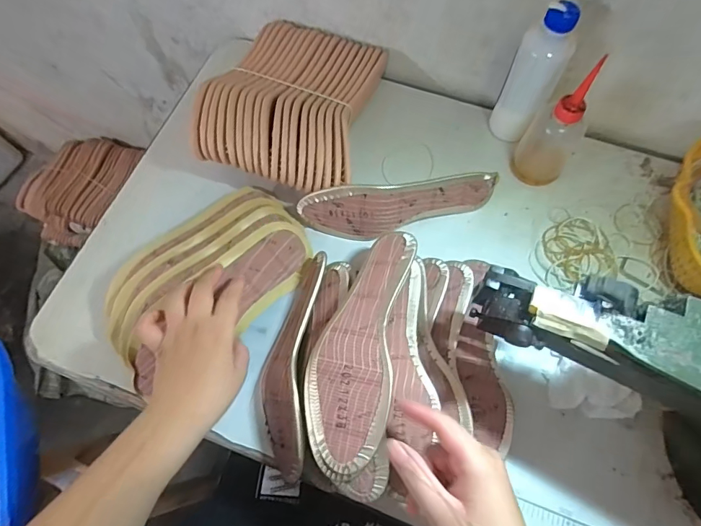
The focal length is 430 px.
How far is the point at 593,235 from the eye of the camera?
51.1cm

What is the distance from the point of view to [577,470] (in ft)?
1.41

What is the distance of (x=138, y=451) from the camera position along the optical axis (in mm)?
359

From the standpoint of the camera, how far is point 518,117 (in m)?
0.52

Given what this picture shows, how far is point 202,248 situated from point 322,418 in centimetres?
24.0

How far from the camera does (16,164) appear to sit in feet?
4.83

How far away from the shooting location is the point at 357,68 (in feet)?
1.88

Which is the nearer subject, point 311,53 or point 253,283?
point 253,283

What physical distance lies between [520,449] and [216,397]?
1.050 ft

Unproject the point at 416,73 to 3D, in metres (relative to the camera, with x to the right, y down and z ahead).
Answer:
(0.092, -0.264, 0.603)

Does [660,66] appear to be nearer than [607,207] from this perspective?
Yes

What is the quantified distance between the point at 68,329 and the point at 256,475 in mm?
280

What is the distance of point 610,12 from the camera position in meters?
0.44

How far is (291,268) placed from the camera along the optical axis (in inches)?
20.12

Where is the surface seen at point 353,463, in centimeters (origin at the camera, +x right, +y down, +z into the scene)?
(0.2, 16.9, 35.7)

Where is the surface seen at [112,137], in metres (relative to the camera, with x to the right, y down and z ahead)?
(-0.645, -0.340, 1.190)

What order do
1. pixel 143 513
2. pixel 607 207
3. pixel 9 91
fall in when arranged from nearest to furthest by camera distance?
pixel 143 513 → pixel 607 207 → pixel 9 91

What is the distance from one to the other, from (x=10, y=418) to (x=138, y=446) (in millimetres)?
248

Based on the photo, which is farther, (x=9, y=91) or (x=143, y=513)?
(x=9, y=91)

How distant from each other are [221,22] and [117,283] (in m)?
0.42

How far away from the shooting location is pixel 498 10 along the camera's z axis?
483 mm

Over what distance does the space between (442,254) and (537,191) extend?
0.15 m

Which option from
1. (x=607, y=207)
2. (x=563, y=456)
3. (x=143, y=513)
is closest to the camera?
(x=143, y=513)
